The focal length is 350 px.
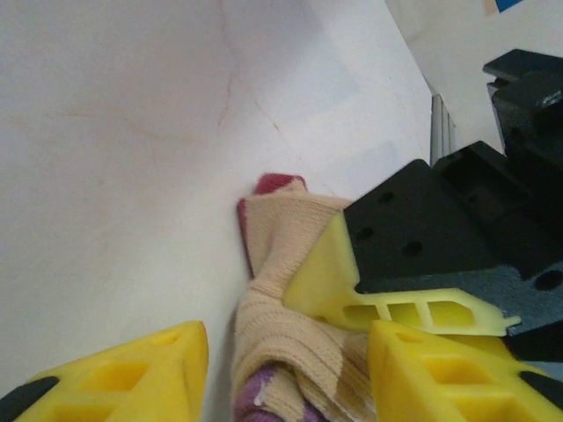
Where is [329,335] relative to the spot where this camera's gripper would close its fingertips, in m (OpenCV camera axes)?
(0.012, 0.002, 0.009)

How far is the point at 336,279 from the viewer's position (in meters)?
0.102

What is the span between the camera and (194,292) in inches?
4.86

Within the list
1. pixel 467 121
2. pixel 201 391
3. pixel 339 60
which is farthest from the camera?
pixel 467 121

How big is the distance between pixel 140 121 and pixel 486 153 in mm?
118

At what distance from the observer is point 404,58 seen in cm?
49.2

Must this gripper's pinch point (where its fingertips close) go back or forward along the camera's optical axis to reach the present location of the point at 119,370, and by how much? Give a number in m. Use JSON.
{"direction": "back", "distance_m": 0.021}

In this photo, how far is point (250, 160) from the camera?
0.167 m

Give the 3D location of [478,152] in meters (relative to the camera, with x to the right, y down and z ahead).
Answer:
(0.062, -0.018, 0.108)

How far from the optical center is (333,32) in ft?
0.998

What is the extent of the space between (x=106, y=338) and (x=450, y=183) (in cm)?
11.3

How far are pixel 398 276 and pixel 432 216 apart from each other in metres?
0.022

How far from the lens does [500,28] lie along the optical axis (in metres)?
0.549

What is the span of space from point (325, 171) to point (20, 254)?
16.8 cm

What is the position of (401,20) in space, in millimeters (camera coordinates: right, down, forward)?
(203, -322, 581)

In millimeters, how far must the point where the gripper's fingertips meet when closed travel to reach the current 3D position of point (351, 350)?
20

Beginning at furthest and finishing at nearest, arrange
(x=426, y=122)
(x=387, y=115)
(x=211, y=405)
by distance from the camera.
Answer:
1. (x=426, y=122)
2. (x=387, y=115)
3. (x=211, y=405)

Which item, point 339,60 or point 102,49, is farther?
point 339,60

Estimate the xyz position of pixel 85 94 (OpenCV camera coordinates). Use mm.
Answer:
(-65, -38, 113)

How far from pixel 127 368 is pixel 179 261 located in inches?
2.04

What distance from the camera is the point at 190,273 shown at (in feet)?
0.407

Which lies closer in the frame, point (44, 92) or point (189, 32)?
point (44, 92)

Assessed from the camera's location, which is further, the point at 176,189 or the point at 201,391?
the point at 176,189

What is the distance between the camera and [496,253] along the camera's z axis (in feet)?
0.267

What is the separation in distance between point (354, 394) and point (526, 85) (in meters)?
0.090

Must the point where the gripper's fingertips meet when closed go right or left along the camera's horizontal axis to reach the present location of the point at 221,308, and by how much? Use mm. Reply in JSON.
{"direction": "left", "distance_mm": 24}

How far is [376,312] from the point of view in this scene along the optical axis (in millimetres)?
98
